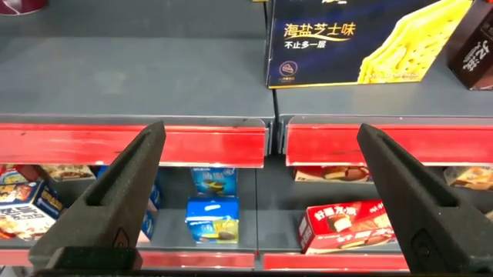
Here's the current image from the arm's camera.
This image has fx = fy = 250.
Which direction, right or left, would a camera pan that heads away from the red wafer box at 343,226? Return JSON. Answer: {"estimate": "left"}
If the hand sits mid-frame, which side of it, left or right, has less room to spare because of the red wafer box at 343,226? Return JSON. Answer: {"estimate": "right"}
